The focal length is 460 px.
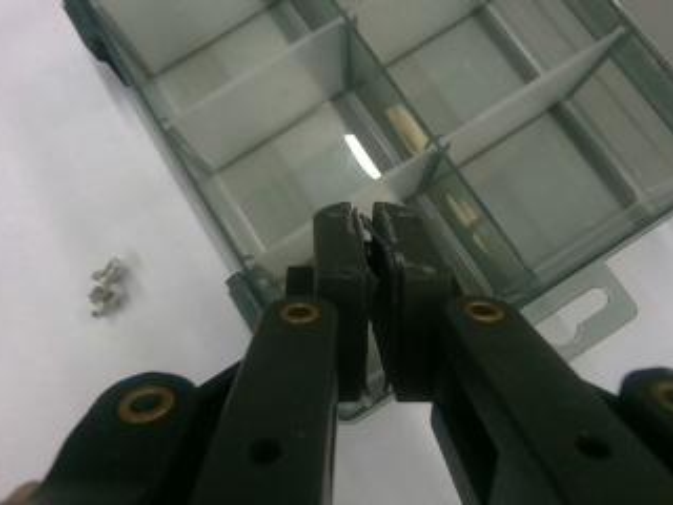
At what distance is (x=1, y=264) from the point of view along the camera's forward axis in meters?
0.173

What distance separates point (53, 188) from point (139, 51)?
0.063 metres

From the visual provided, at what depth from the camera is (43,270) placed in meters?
0.171

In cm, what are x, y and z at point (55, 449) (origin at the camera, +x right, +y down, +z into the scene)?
(-10.1, 7.1, 16.1)

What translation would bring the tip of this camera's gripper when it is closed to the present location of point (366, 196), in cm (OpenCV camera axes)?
(0.1, -2.2, 1.6)

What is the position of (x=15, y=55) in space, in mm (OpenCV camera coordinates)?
(-133, -81, 185)

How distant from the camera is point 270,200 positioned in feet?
0.558

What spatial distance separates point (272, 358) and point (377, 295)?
34mm

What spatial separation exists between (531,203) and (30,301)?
18.9 centimetres

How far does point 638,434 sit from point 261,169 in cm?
14.2

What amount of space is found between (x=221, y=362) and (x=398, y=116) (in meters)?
0.103

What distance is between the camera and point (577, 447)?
5.1cm

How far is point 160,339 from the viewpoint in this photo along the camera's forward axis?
165mm

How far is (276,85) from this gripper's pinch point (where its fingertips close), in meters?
0.073

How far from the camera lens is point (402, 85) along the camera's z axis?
17.4cm

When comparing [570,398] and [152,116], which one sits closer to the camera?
[570,398]

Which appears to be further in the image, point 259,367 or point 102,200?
point 102,200

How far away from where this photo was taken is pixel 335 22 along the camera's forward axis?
0.436 feet

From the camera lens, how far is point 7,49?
186 mm

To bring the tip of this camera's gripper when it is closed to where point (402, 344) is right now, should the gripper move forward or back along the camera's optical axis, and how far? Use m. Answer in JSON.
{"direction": "back", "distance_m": 0.031}

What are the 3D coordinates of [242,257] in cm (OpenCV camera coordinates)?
(-2.6, 0.1, 12.4)

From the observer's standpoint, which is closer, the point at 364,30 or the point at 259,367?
the point at 259,367

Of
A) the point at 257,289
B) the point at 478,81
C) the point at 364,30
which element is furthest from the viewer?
the point at 478,81

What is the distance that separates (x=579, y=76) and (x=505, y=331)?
11.7 centimetres

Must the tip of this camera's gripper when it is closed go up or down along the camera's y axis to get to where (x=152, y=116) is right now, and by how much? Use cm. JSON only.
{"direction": "up", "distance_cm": 4.6}

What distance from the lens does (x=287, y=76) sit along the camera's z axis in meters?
0.144

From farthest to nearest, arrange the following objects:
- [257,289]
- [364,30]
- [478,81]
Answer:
[478,81] → [364,30] → [257,289]
